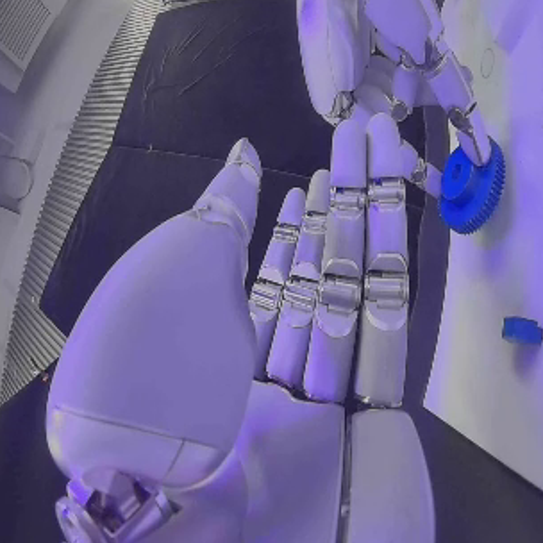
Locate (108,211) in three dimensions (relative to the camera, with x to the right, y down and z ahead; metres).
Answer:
(-0.681, -0.195, 0.837)

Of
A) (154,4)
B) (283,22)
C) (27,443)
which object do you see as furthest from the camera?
(154,4)

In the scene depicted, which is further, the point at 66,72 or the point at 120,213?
the point at 66,72

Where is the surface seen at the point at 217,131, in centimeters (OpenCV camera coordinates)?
(-19.0, -41.5, 80.9)

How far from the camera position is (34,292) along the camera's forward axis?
897mm

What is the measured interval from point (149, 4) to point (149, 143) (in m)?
1.02

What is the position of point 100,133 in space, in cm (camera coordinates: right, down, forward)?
(-86.4, -57.4, 94.1)

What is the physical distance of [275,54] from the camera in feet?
2.69

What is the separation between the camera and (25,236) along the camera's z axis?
95.4 cm

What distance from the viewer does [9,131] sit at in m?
0.94

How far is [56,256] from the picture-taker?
902mm

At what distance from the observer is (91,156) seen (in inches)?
36.75

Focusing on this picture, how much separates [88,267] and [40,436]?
581 mm

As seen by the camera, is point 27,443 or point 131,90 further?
point 131,90

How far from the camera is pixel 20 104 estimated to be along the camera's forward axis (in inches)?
37.55

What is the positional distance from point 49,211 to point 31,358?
0.69 metres

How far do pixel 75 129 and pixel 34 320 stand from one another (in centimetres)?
94.0

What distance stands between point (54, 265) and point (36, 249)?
0.33m

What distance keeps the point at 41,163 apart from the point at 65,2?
1.27 meters

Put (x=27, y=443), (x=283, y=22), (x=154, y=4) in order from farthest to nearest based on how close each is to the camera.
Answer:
(x=154, y=4) > (x=283, y=22) > (x=27, y=443)

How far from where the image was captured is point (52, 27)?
3.176 ft

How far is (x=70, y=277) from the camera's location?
0.81 metres

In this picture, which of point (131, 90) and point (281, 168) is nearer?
point (281, 168)
